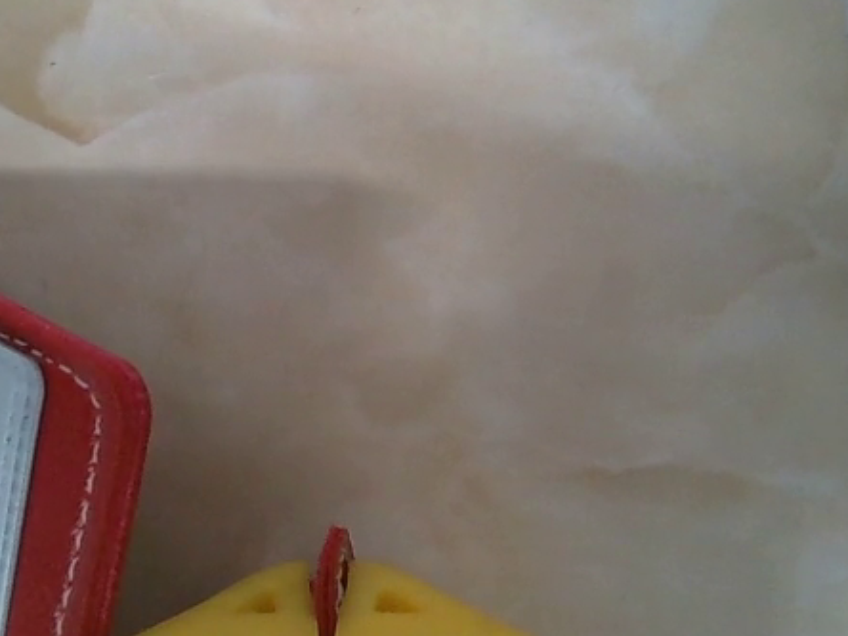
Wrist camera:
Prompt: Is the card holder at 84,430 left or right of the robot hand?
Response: It's left for the card holder at 84,430.

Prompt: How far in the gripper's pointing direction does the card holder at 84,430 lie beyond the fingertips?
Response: 0.006 m from the fingertips.

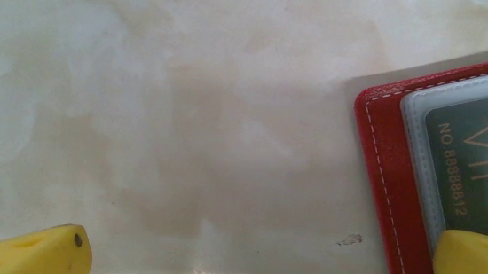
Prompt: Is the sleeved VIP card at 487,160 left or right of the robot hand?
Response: It's right for the sleeved VIP card at 487,160.

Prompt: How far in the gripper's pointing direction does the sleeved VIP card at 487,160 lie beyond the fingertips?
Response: 0.009 m from the fingertips.

